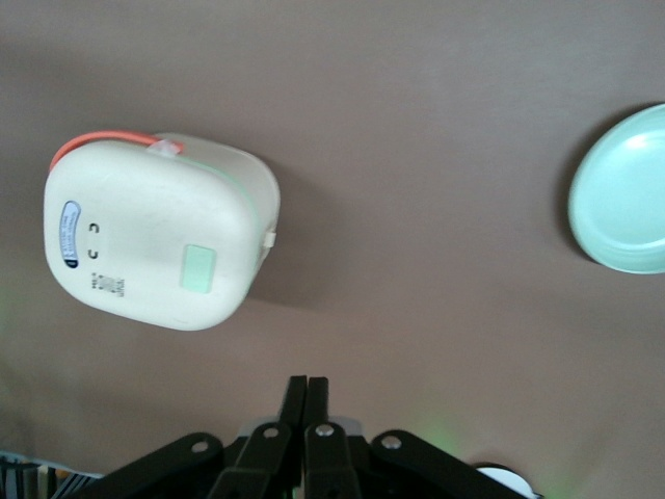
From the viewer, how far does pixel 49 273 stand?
57.5 cm

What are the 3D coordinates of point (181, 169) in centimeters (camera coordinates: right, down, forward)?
(-13.1, -6.8, 33.6)

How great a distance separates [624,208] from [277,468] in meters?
0.54

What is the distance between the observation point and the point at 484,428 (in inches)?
24.42

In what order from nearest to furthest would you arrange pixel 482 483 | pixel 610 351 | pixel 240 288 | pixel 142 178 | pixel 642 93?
pixel 482 483 → pixel 142 178 → pixel 240 288 → pixel 642 93 → pixel 610 351

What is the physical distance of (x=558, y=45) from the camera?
434mm

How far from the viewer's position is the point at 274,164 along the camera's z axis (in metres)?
0.50

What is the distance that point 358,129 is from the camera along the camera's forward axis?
0.48 metres

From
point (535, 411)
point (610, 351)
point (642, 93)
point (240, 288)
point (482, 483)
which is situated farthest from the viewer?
point (535, 411)

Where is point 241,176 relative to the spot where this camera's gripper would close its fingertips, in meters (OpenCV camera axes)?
(-0.082, -0.125, 0.231)

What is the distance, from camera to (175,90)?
0.48 metres

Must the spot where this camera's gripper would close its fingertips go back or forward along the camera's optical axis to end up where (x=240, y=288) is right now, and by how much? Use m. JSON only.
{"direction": "forward", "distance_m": 0.221}

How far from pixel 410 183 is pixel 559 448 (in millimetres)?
489

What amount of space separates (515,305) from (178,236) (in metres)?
0.44

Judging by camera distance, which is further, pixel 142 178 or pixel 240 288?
pixel 240 288

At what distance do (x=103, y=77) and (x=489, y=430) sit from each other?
2.392 feet

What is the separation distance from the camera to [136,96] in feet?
1.58

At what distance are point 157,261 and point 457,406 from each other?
0.49m

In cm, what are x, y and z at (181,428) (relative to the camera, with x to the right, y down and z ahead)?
(-26.1, 29.9, 66.5)

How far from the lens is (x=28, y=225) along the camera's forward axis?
55.1cm

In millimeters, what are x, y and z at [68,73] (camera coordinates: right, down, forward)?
(-325, -214, 478)

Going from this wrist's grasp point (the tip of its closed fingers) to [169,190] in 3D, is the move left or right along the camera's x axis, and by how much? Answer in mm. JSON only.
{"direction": "left", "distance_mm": 129}

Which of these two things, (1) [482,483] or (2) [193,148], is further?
(2) [193,148]

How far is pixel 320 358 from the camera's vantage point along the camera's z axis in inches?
23.44

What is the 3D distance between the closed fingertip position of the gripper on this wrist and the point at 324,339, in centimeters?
43.6

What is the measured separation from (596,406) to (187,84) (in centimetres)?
72.1
